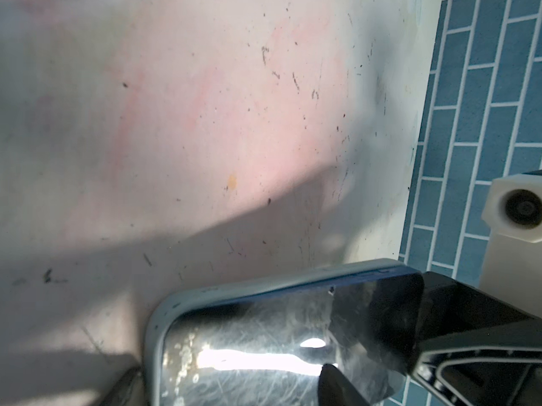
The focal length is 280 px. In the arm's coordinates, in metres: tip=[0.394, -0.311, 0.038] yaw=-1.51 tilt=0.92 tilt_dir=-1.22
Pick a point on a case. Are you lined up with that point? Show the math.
Case: at (156, 354)
Spot straight below the gripper: (210, 367)
Gap right in the image ≈ -0.015 m
Gap up in the image ≈ 0.011 m
Image right, in the arm's axes = (cos(yaw), sin(yaw)) = (cos(-1.51), sin(-1.51)) = (0.061, -0.998)
Image up, in the arm's axes = (-sin(yaw), cos(yaw)) = (0.998, 0.061)
Move = gap right × image right + gap up × image up = -0.015 × (0.061, -0.998) + 0.011 × (0.998, 0.061) = (0.010, 0.016) m
New position = tip + move = (0.394, -0.311) + (0.010, 0.016) = (0.404, -0.295) m
Distance to move = √(0.010² + 0.016²) = 0.019 m
Lined up (within 0.02 m)? 0.019 < 0.02, so yes
